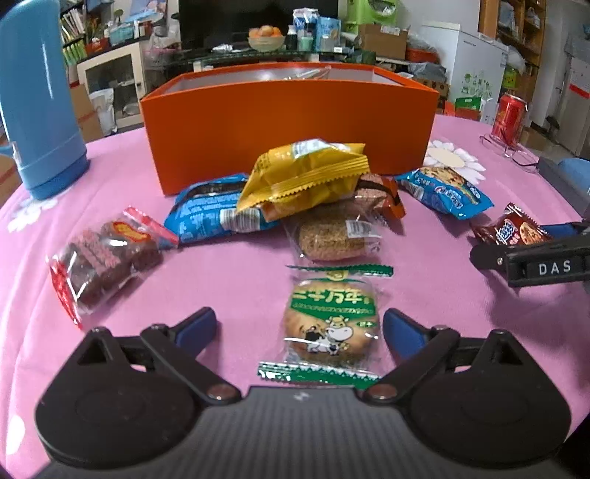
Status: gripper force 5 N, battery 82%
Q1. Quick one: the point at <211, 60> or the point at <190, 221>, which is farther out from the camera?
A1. point at <211, 60>

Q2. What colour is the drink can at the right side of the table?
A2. The drink can is red.

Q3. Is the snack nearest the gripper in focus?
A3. Yes, the snack nearest the gripper looks sharp, and the print on its wrapper is clear.

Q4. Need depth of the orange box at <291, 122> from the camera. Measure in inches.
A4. 8.8

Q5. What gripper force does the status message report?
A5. 5 N

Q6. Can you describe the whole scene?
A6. A black two-fingered gripper is over a table with a pink floral cover, where several individually wrapped snacks lie in front of an open box. Part of a blue jug is on the left, and another black gripper-like device reaches in from the right. Behind the table is a cluttered room with shelves, boxes and a dark screen.

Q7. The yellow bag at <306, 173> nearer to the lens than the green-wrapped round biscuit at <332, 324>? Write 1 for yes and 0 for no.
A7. 0

